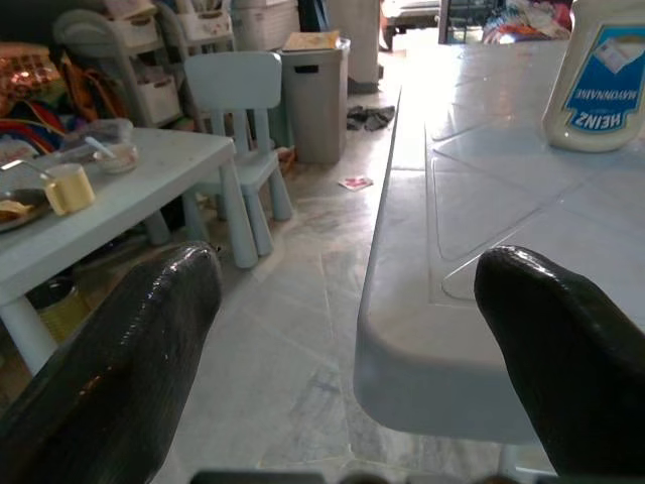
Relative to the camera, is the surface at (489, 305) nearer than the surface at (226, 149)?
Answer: yes
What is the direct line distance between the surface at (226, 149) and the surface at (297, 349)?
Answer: roughly 56.6 centimeters
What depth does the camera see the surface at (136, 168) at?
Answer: roughly 99.7 centimeters
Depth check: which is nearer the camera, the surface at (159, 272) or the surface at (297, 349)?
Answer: the surface at (159, 272)
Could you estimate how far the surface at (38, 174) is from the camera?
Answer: roughly 97.8 centimeters
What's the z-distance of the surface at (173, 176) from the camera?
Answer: roughly 95.5 centimeters
